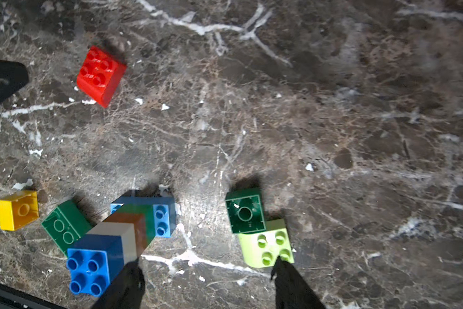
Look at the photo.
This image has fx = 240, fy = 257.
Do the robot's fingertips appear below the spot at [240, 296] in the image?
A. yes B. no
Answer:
B. no
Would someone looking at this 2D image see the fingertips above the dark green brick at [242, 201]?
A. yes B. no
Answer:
B. no
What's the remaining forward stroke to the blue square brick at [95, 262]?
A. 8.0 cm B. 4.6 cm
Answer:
B. 4.6 cm
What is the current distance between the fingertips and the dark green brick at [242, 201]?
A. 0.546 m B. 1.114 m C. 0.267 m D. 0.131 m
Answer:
D. 0.131 m
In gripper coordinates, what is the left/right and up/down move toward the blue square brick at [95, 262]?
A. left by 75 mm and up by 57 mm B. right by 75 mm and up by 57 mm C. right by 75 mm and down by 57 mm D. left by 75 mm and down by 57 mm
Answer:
D. left by 75 mm and down by 57 mm
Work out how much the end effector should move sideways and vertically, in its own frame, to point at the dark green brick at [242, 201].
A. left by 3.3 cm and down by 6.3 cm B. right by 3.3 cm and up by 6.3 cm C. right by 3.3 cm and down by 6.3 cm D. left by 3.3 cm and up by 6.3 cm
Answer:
C. right by 3.3 cm and down by 6.3 cm
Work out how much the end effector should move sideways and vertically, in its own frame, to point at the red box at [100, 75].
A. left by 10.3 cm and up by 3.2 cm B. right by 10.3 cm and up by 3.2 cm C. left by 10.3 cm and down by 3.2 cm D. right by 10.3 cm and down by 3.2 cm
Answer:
A. left by 10.3 cm and up by 3.2 cm
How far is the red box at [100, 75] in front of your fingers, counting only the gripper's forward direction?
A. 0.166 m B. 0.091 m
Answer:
A. 0.166 m
